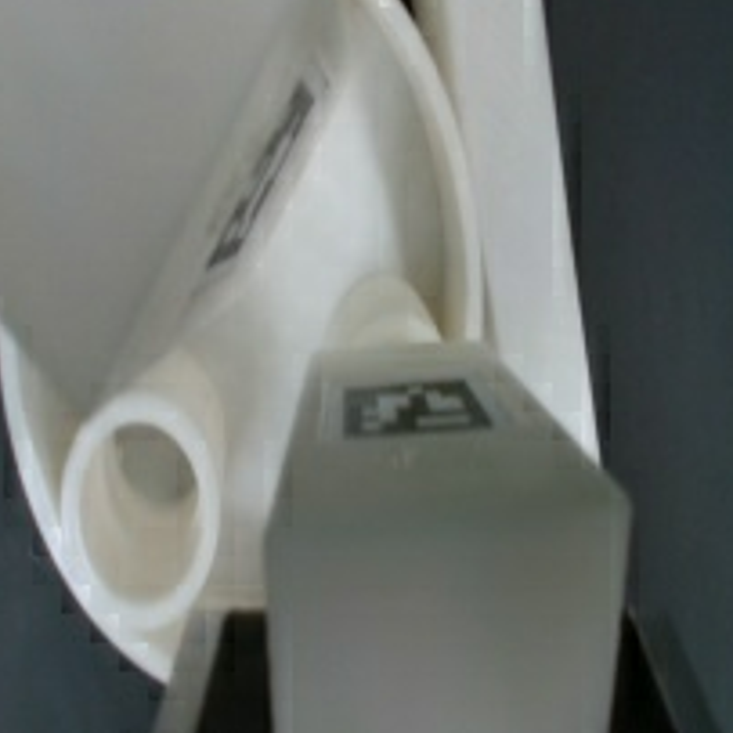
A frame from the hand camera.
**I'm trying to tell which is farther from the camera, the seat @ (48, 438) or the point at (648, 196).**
the point at (648, 196)

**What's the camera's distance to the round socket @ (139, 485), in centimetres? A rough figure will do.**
about 15 cm

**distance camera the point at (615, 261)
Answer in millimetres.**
about 168 mm

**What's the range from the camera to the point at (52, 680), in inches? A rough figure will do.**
about 6 in

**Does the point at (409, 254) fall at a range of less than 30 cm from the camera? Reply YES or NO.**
YES

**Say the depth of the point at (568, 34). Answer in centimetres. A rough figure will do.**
about 15 cm

